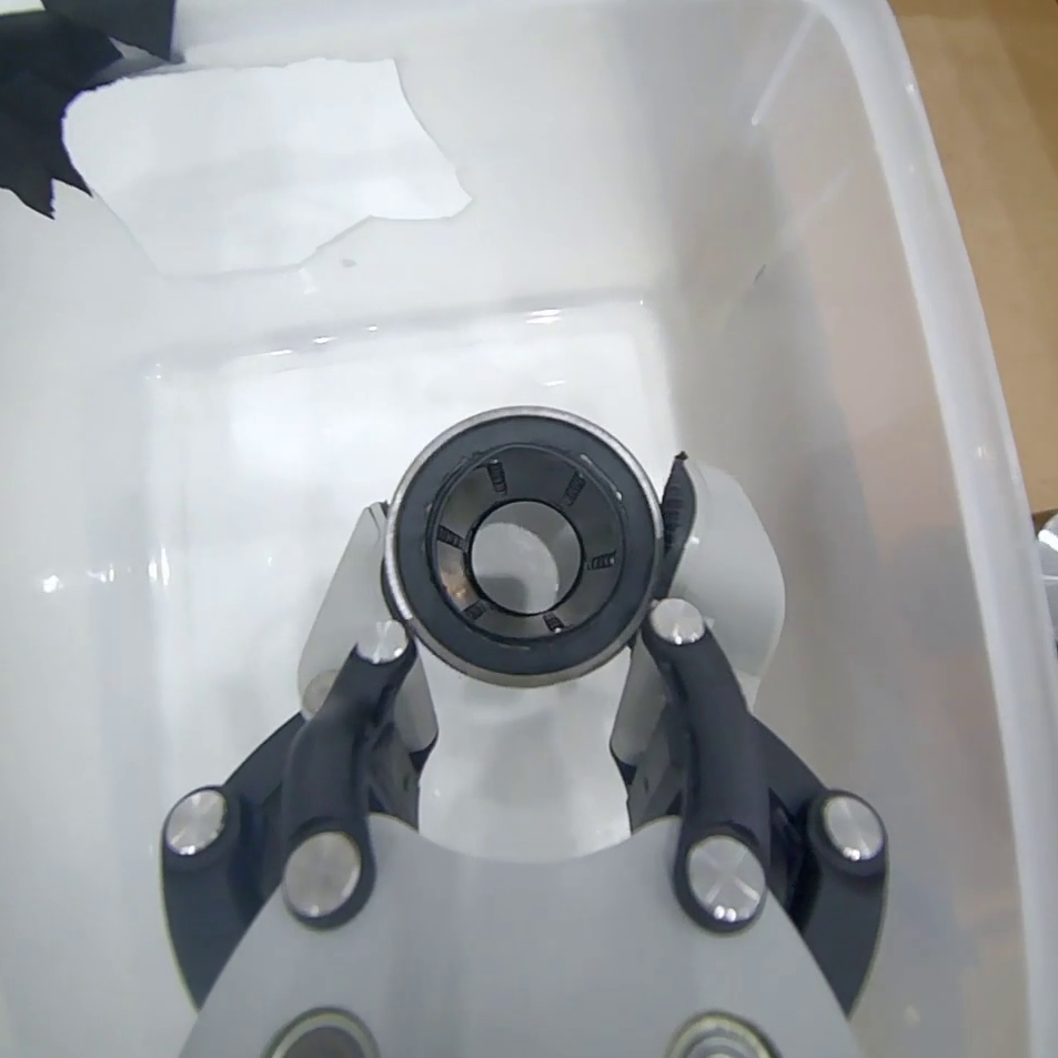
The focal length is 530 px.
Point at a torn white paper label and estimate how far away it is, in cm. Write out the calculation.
Location: (276, 167)
Endpoints: (100, 194), (430, 138)
Apparent size = √((430 − 100)² + (194 − 138)²) = 335 px
True size ≈ 7.0 cm
Depth = focal length × true size ÷ apparent size = 530 × 7.0 ÷ 335 = 11.1 cm
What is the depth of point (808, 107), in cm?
9.1
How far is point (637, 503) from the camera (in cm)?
10.4
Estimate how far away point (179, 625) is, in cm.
15.9
